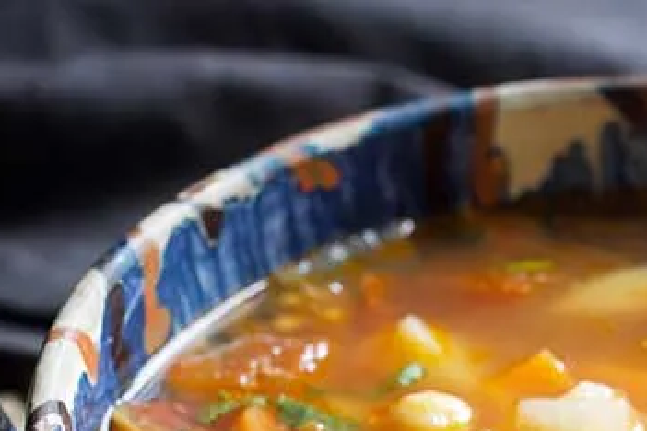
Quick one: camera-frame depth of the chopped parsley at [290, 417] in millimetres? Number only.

387

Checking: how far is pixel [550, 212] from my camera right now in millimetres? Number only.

444

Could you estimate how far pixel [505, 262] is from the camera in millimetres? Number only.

431

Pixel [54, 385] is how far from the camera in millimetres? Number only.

353

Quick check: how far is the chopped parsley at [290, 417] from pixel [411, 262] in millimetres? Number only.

52

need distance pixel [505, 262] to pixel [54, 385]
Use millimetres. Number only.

96

